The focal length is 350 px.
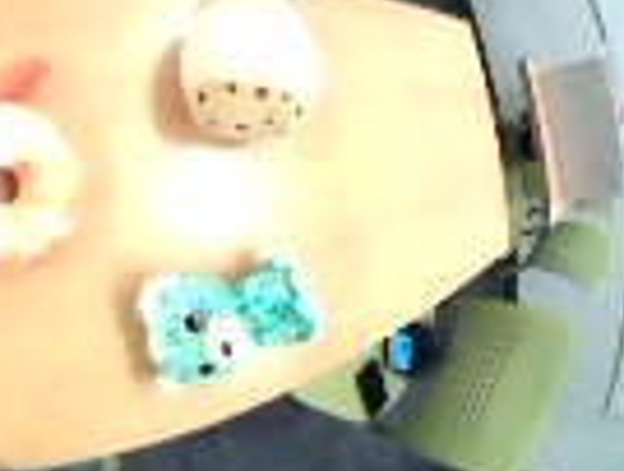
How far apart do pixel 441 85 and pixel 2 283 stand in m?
0.61

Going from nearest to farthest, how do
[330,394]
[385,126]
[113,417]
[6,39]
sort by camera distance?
[6,39] → [113,417] → [385,126] → [330,394]

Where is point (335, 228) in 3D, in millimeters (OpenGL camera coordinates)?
(25, 7, -375)

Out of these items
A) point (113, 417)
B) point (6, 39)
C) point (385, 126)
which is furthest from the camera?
point (385, 126)

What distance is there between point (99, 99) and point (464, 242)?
0.54 m

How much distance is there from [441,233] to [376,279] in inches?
6.06

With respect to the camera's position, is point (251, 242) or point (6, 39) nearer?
point (6, 39)

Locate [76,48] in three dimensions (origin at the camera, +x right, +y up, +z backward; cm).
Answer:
(-17.3, 14.1, -19.7)

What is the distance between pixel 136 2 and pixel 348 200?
0.29 metres

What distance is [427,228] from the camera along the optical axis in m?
0.49

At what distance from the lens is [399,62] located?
1.492 ft

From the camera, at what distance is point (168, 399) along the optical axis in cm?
26.7

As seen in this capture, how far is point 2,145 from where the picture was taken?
0.477 ft

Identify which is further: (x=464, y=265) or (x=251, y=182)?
(x=464, y=265)

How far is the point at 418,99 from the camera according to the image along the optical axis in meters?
0.48

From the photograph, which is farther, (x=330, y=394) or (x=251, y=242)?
(x=330, y=394)

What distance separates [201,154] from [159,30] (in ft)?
0.38

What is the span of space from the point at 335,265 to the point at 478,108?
0.45 m

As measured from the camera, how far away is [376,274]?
0.42 metres

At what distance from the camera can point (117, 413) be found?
238 mm

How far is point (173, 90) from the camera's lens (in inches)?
9.94

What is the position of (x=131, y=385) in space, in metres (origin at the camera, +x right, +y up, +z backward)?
(-0.134, -0.126, -0.245)

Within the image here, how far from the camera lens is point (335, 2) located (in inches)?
14.86
